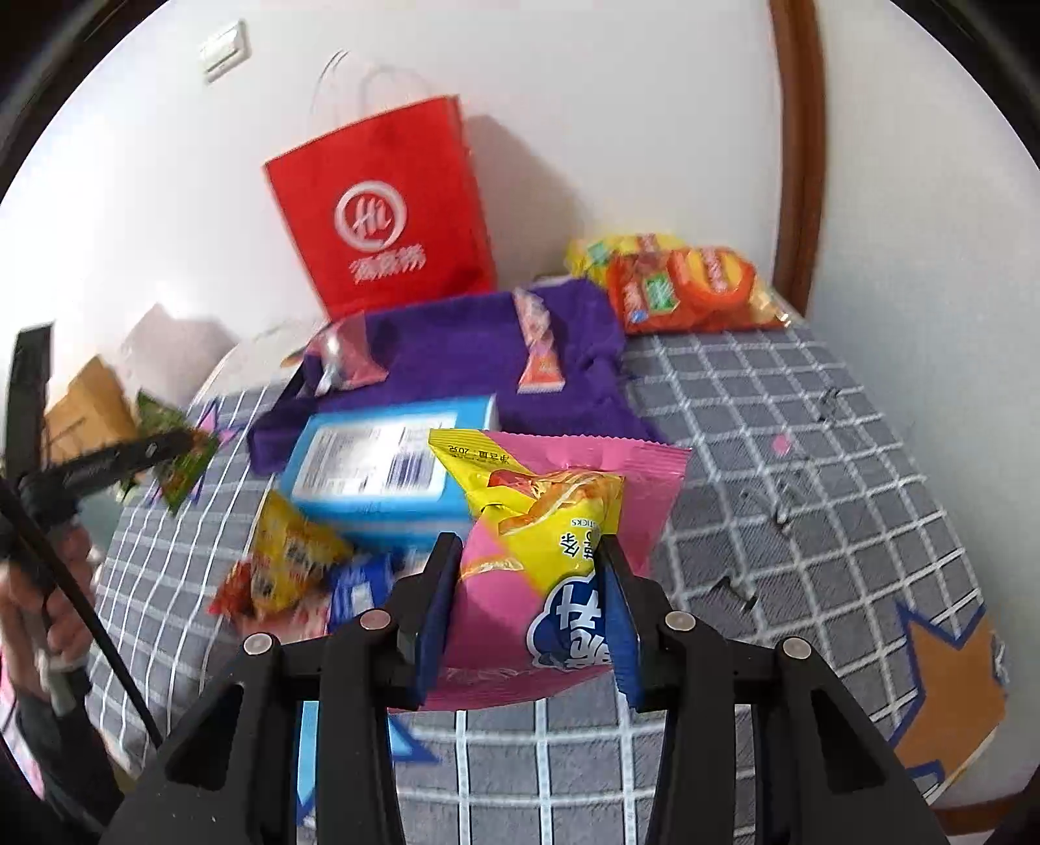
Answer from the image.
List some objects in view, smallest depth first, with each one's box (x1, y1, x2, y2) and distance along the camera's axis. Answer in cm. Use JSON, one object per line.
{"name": "pink snack packet", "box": [424, 432, 690, 710], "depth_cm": 9.0}
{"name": "yellow snack bag", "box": [429, 429, 623, 599], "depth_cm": 10.1}
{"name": "blue snack packet", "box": [327, 552, 394, 633], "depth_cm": 21.8}
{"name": "pink snack packet", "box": [233, 592, 331, 644], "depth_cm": 21.9}
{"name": "yellow snack bag", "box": [250, 490, 353, 619], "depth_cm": 22.3}
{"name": "blue cardboard box", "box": [280, 396, 497, 552], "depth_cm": 23.6}
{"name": "pink snack packet", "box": [513, 288, 566, 394], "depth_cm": 35.4}
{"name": "orange snack bag", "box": [606, 248, 789, 335], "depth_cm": 36.6}
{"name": "red paper bag", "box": [266, 96, 495, 319], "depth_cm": 37.1}
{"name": "pink snack packet", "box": [306, 313, 388, 396], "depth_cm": 37.8}
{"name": "purple cloth", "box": [248, 280, 660, 474], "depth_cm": 41.6}
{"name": "yellow snack bag", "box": [564, 233, 687, 288], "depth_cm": 43.7}

